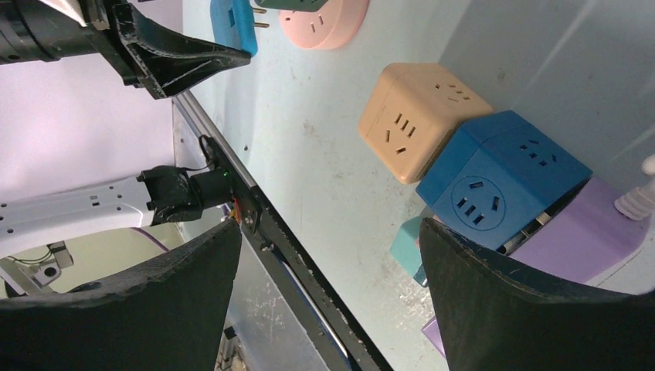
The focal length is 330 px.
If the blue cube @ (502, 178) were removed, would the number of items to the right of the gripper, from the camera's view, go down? yes
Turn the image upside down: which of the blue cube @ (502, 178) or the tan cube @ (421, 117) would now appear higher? the blue cube
